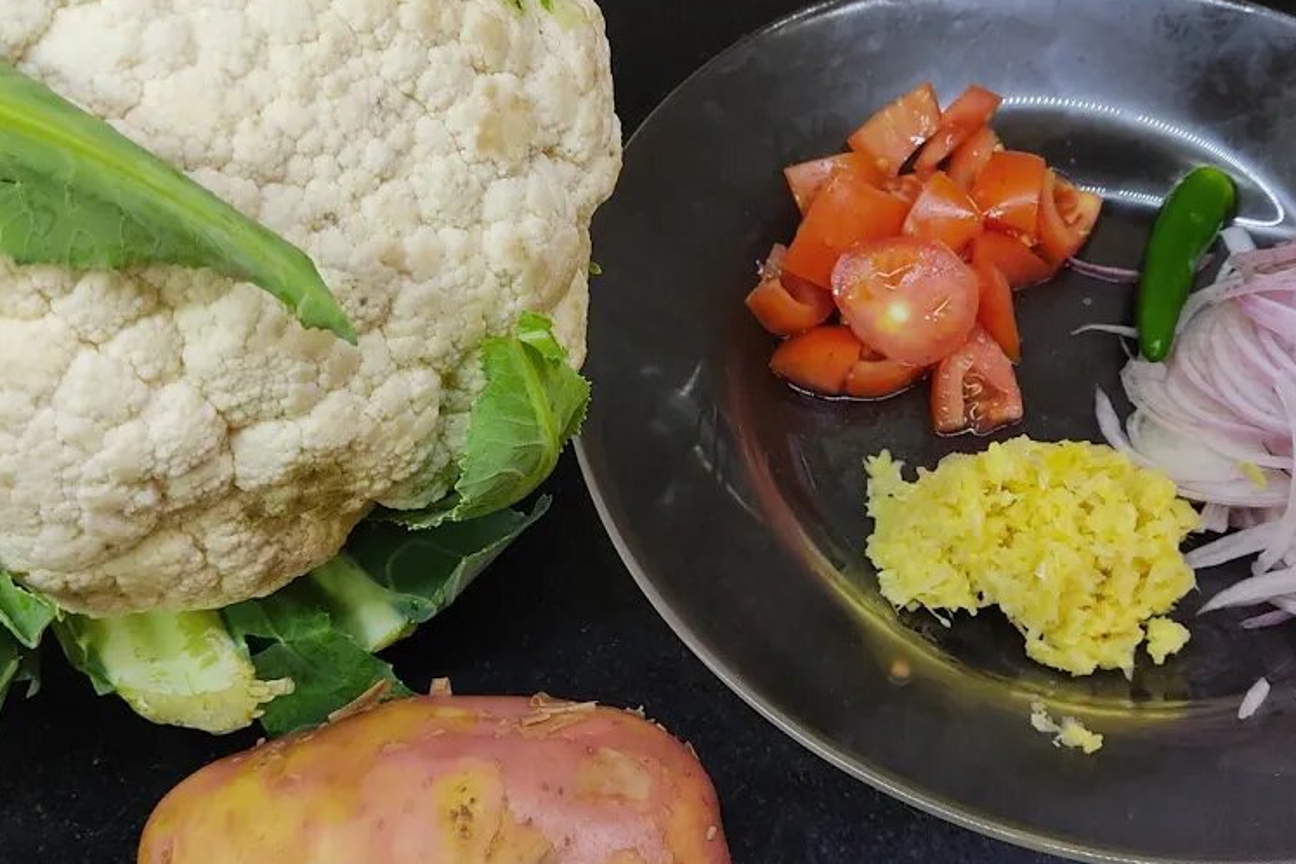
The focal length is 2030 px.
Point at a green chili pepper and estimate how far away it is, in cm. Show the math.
Location: (1178, 254)
Opposite edges: (1140, 354), (1211, 167)
Apparent size = sqrt((1211 - 1140)^2 + (354 - 167)^2) = 200 px
Real size ≈ 4.7 cm
Distance from the camera = focal length * real size / apparent size = 2030 * 4.7 / 200 = 47.7 cm
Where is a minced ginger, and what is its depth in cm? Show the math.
Location: (1038, 547)
Opposite edges: (868, 505), (1191, 583)
Apparent size = sqrt((1191 - 868)^2 + (583 - 505)^2) = 332 px
Real size ≈ 6.8 cm
Distance from the camera = focal length * real size / apparent size = 2030 * 6.8 / 332 = 41.6 cm
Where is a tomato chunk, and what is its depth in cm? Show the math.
Location: (908, 299)
Opposite edges: (837, 271), (974, 321)
Apparent size = sqrt((974 - 837)^2 + (321 - 271)^2) = 146 px
Real size ≈ 3.2 cm
Distance from the camera = focal length * real size / apparent size = 2030 * 3.2 / 146 = 44.5 cm
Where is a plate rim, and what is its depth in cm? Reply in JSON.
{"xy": [1045, 838], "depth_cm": 36.8}
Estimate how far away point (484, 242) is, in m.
0.349
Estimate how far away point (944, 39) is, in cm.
49.4
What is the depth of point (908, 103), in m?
0.478
